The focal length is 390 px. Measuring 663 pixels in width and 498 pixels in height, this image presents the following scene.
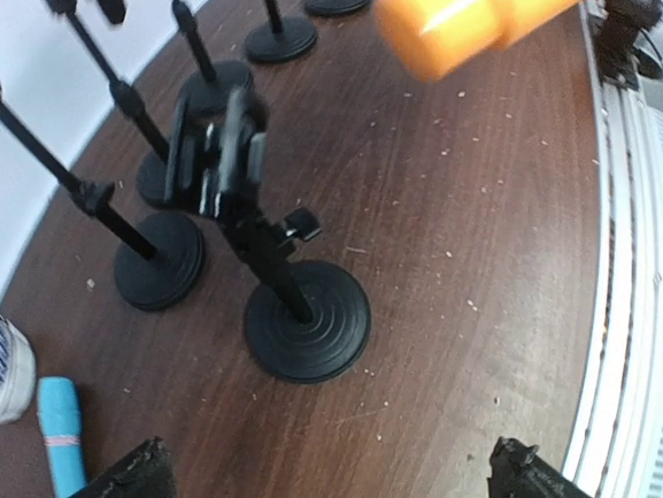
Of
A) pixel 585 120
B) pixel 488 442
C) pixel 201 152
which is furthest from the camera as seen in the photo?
pixel 585 120

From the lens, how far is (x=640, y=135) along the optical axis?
1.263 ft

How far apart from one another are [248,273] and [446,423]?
0.756 ft

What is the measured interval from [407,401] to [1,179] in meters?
0.59

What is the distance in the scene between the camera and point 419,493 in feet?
0.88

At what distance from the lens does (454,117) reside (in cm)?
42.5

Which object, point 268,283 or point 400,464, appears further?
point 400,464

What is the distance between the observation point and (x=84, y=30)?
24.9cm

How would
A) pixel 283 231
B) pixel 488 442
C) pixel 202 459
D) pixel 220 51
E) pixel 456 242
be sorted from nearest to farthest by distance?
pixel 283 231
pixel 488 442
pixel 202 459
pixel 456 242
pixel 220 51

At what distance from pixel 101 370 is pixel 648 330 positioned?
0.56m

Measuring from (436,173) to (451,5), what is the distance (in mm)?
338

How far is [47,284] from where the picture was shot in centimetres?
40.8

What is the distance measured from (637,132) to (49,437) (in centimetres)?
77.2

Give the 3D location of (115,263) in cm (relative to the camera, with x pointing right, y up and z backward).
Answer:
(-24.1, -1.5, -38.6)

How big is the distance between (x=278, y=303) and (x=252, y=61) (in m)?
0.38

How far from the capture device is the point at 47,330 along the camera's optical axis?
14.92 inches

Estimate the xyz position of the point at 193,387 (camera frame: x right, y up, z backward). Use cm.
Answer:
(-12.9, -12.8, -33.0)

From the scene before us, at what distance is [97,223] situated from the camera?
1.426 feet

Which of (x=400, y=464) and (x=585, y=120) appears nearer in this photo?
(x=400, y=464)

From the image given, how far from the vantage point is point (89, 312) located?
0.38 metres

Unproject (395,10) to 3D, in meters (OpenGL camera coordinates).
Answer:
(0.014, 0.053, -0.074)

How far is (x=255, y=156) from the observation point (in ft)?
0.51

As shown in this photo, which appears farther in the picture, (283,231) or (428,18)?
(283,231)
